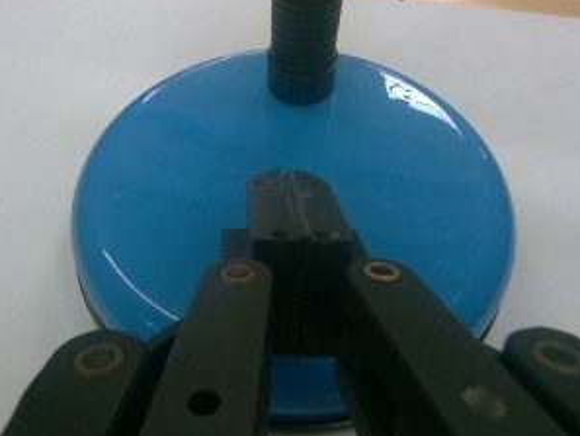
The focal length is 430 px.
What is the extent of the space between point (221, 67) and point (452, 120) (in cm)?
8.8

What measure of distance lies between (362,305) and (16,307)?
113 mm

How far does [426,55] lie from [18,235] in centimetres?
20.2

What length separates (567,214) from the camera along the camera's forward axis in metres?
0.163

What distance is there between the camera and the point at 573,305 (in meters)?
0.140

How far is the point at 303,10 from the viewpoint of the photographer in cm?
13.1

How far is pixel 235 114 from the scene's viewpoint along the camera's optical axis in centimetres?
14.9

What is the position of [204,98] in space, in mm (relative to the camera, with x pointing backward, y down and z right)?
(-153, -44, -32)

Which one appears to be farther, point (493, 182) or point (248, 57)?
point (248, 57)

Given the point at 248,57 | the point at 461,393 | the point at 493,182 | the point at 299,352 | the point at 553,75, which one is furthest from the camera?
the point at 553,75

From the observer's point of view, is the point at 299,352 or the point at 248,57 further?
the point at 248,57

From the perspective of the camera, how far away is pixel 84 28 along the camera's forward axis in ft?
0.726

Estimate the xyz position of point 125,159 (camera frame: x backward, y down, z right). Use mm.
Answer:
(-134, -19, -54)

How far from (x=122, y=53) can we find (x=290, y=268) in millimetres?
179

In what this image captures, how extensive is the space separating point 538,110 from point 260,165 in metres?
0.139

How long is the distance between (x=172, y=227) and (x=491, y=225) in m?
0.093

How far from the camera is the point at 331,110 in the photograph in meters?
0.153

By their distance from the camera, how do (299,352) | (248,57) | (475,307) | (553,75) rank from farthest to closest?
(553,75)
(248,57)
(475,307)
(299,352)

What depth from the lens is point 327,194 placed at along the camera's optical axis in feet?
0.330

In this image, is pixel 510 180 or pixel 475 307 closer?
pixel 475 307

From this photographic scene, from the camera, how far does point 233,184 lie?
130 millimetres

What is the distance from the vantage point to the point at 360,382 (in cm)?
7.8

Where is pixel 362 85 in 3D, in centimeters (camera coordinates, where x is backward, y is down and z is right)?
(-16.2, -5.0, 2.7)
